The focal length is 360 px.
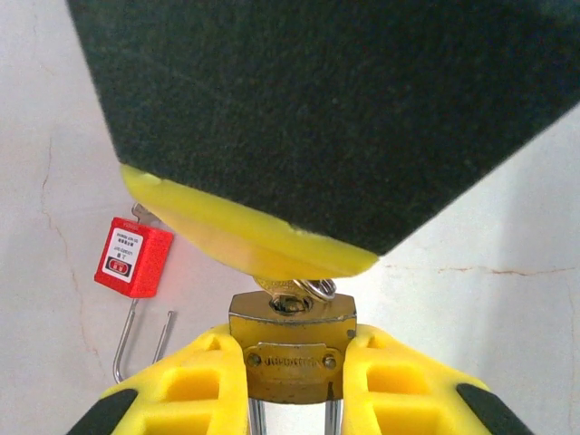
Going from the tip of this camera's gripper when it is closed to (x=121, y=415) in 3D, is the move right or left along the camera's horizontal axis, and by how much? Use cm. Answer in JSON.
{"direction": "left", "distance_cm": 2.9}

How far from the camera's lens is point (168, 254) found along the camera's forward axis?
0.792 ft

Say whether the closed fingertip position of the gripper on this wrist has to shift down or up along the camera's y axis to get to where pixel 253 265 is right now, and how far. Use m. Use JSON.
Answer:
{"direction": "up", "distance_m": 0.027}

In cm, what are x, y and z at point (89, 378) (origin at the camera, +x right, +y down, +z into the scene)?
(-13.9, 11.2, 24.4)

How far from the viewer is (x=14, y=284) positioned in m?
0.296

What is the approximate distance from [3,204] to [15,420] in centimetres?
18.6

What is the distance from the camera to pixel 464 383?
2.53 inches

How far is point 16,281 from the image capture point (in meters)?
0.296

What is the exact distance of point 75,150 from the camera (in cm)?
30.4

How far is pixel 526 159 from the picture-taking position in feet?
0.563

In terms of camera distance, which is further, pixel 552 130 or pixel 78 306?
pixel 78 306

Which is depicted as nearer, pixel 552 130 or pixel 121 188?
pixel 552 130

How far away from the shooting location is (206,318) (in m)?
0.219

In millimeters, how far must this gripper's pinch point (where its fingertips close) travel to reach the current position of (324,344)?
16

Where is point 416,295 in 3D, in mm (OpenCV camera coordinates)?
(63, 39, 177)

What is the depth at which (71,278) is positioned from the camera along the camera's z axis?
0.272m

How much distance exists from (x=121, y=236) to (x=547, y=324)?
23.8 cm

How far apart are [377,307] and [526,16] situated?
0.551 feet

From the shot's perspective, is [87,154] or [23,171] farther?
[23,171]

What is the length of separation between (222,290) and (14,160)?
0.883 feet

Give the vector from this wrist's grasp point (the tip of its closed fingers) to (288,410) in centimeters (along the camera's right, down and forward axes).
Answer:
(-0.3, 6.6, 9.0)

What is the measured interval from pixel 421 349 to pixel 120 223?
197mm

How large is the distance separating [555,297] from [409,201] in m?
0.159

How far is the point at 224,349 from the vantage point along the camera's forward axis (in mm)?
80

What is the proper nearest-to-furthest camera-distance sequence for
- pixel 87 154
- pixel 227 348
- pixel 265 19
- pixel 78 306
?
1. pixel 265 19
2. pixel 227 348
3. pixel 78 306
4. pixel 87 154

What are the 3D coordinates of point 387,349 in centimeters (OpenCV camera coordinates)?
(2.1, 2.9, 7.8)

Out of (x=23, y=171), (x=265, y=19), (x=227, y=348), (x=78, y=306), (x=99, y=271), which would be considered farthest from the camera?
(x=23, y=171)
